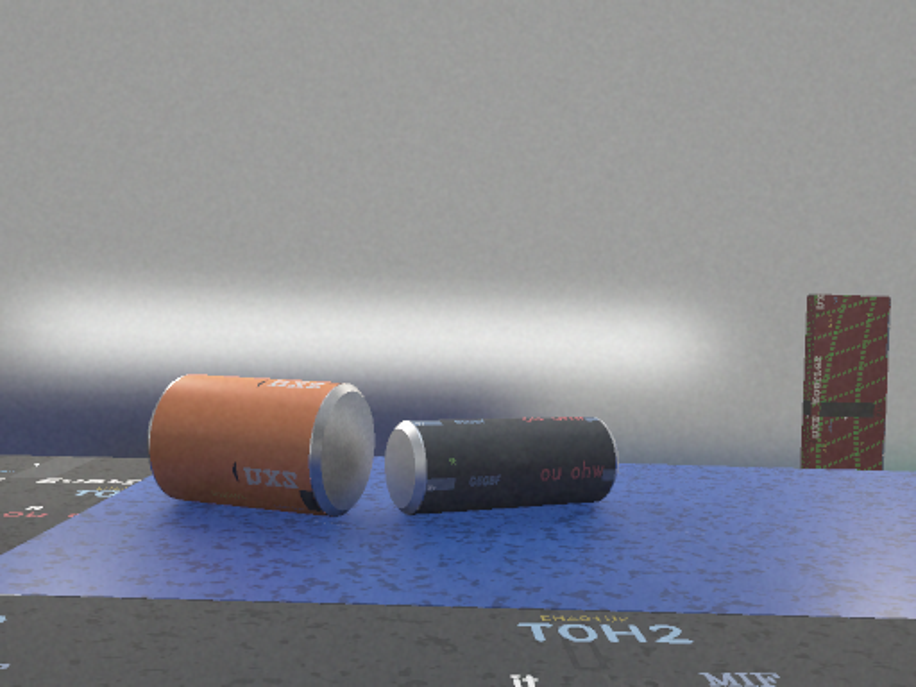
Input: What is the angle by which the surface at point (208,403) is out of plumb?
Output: roughly 41°
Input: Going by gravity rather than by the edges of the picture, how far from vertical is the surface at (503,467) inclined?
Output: roughly 4°
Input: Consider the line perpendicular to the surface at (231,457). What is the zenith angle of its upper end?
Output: roughly 85°
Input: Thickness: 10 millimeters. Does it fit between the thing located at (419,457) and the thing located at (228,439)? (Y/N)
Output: N
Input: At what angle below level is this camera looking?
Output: roughly 2°
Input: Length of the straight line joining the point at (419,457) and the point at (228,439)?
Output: roughly 104 millimeters
